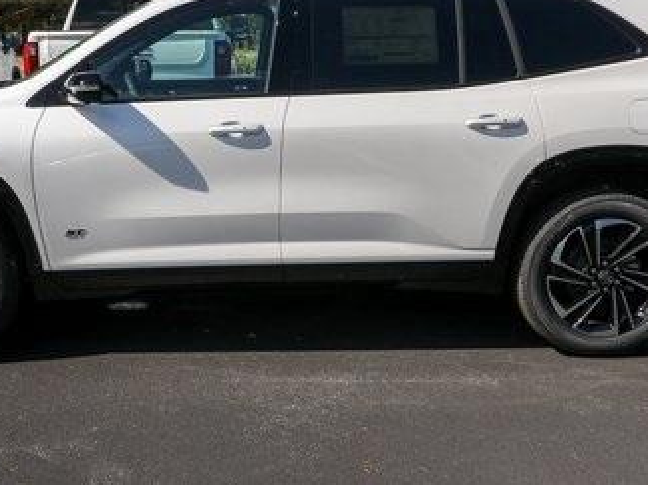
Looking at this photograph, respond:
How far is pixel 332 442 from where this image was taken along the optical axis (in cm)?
388

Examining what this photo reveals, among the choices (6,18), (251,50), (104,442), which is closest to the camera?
(104,442)

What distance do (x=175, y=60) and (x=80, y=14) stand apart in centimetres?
771

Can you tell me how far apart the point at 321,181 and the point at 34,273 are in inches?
55.1

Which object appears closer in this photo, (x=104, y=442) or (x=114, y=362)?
(x=104, y=442)

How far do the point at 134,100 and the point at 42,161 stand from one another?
500 mm

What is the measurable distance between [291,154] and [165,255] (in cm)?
75

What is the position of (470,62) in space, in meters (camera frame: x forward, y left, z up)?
(4.61, -0.69, 0.85)

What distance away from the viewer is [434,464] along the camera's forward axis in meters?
3.71

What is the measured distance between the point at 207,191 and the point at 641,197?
81.8 inches

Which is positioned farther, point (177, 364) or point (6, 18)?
point (6, 18)

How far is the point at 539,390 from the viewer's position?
445 centimetres

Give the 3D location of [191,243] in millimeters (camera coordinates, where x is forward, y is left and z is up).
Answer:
(4511, 614, -4)

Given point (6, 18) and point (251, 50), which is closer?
point (251, 50)

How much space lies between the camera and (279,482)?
355 cm

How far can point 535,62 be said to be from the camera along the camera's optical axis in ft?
15.3

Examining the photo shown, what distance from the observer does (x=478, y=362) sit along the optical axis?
478 centimetres

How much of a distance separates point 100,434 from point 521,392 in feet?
6.02

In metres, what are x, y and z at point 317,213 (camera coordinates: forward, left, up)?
(4.53, 0.03, 0.14)

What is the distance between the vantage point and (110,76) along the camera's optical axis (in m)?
4.44

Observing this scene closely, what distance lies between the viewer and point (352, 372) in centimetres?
463

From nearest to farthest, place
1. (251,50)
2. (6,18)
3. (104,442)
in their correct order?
(104,442) → (251,50) → (6,18)

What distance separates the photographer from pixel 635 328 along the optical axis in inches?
192
